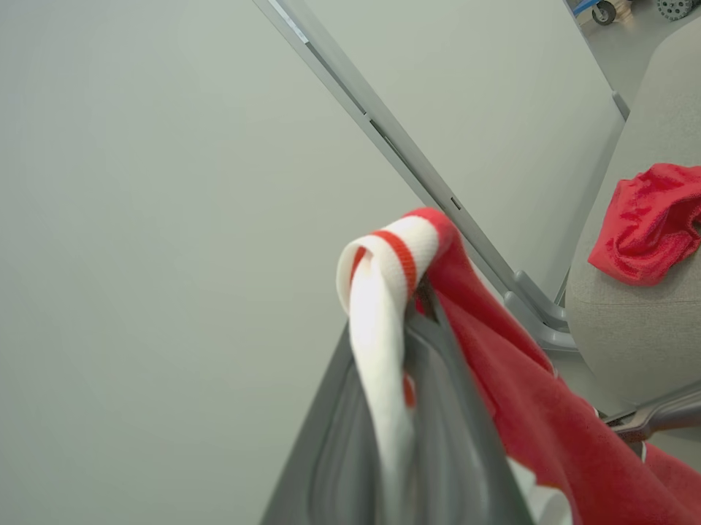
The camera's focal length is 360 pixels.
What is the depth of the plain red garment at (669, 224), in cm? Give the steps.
Physical size ~ 15.2 cm
Endpoints: (646, 286), (691, 167)
Apparent size = sqrt((691 - 646)**2 + (286 - 167)**2) = 127 px
Distance from the camera = focal length * physical size / apparent size = 360 * 15.2 / 127 = 43.1 cm
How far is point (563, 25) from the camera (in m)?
1.093
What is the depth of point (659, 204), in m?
0.427
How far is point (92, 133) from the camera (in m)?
0.426
